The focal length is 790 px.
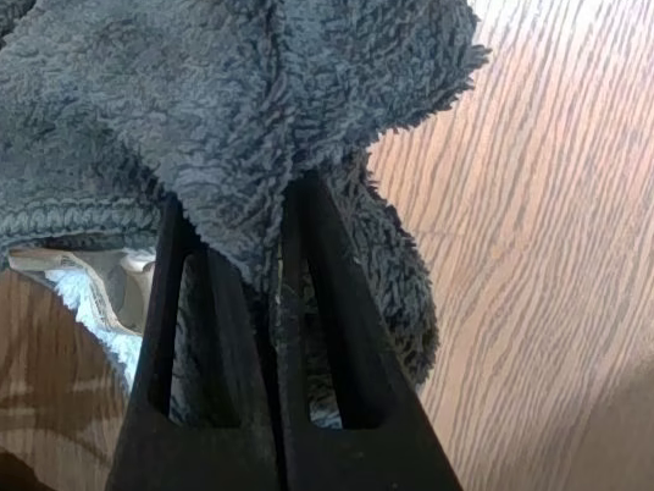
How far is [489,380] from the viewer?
1.922 ft

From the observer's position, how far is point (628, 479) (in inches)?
25.52

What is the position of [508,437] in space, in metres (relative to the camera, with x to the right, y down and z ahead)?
(0.126, 0.138, 0.612)

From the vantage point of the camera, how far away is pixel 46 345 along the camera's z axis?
20.32 inches

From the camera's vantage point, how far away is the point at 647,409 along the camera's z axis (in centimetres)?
61.9

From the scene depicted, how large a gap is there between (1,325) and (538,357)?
0.371m

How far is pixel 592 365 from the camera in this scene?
0.594 meters

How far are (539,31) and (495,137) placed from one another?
6.7 cm

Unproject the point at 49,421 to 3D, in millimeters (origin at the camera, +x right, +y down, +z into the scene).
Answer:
(-201, 127, 544)

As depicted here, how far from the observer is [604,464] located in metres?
0.636

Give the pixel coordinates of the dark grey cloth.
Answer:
[204,11]

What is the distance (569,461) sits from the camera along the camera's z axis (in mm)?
631

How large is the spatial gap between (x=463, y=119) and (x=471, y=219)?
0.068 m

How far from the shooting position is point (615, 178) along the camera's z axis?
53.1 cm

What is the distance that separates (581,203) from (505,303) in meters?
0.082
